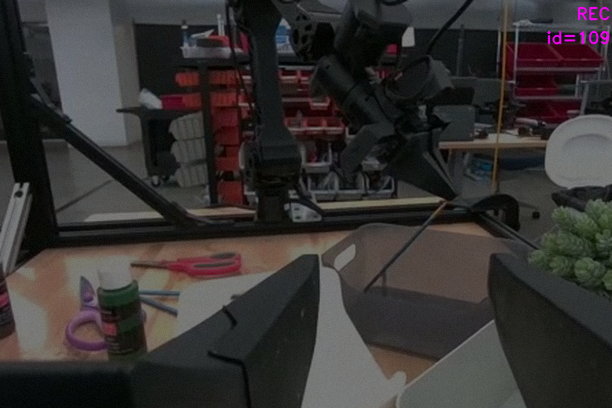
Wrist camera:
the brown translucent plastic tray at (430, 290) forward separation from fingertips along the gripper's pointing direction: 14.2 inches
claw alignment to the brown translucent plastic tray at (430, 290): Right: 2.9 inches; down: 9.4 inches
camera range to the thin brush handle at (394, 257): 21.1 inches
